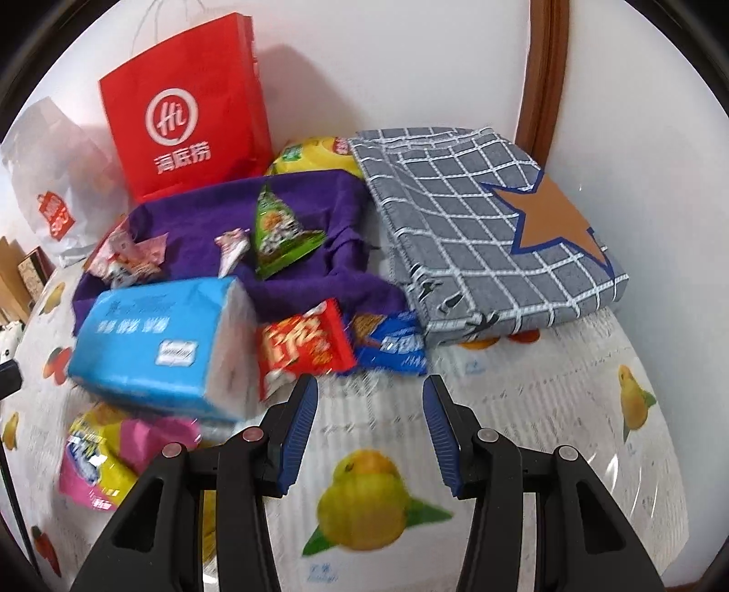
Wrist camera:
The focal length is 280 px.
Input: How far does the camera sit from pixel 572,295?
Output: Pixel 572,295 sits 211 millimetres from the camera.
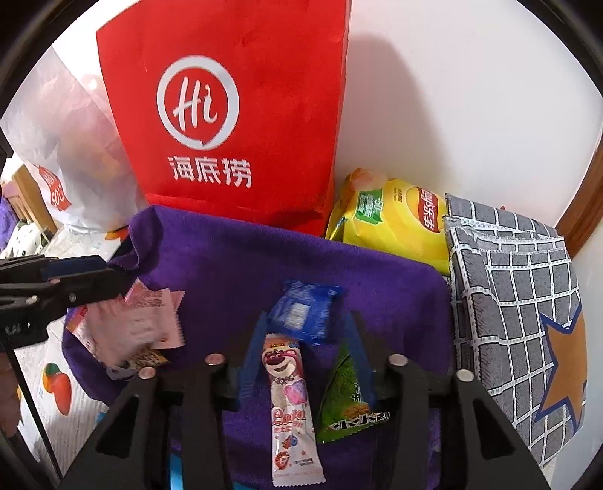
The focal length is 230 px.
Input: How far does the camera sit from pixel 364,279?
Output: Pixel 364,279 sits 211 millimetres from the camera.
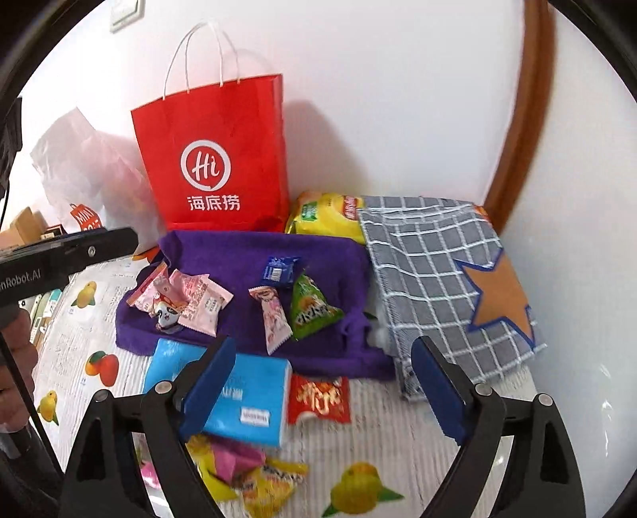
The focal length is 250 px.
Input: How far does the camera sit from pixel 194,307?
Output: Pixel 194,307 sits 287 millimetres from the camera.
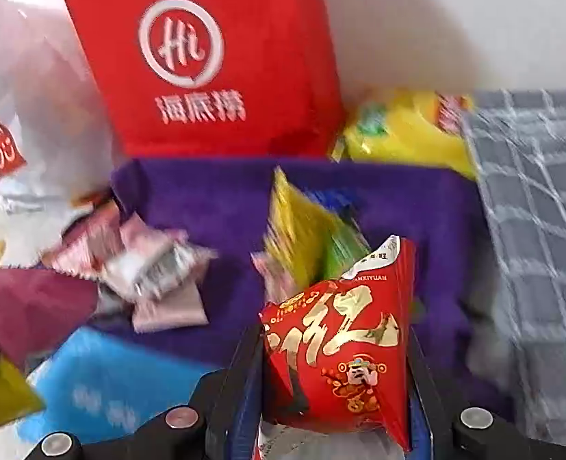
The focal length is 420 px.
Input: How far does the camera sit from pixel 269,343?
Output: Pixel 269,343 sits 108 millimetres from the camera.
